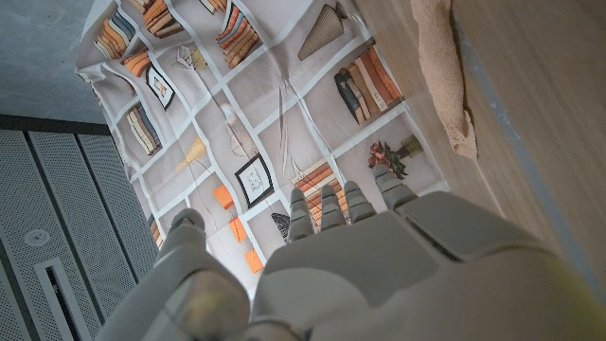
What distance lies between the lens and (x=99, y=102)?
758 mm

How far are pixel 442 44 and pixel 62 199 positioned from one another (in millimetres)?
1626

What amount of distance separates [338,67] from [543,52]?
1.249ft

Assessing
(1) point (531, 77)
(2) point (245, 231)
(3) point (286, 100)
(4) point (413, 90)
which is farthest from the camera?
(2) point (245, 231)

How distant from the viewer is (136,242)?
1.281 meters

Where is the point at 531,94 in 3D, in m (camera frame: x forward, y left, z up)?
(0.161, -0.178, 0.057)

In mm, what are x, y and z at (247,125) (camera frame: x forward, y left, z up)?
(566, 137, 124)

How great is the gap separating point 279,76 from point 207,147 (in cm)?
27.2

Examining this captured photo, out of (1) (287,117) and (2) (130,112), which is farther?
(2) (130,112)

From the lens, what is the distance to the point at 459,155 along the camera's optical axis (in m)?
0.327

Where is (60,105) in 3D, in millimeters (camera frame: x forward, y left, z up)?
(1140, 1288, 348)

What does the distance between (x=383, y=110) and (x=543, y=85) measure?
13.10 inches

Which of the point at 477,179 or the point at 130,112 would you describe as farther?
the point at 130,112

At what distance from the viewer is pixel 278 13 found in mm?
533

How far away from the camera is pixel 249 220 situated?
1.930 ft

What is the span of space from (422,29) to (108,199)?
1.657 meters

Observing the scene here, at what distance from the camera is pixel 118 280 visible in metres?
1.129

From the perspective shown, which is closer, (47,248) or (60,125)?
(47,248)

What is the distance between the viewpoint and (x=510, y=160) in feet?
0.717

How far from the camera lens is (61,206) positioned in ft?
3.497

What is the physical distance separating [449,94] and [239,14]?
0.567 m

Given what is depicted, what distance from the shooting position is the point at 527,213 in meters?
0.232

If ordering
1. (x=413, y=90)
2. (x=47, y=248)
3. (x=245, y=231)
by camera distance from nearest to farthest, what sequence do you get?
(x=413, y=90) < (x=245, y=231) < (x=47, y=248)
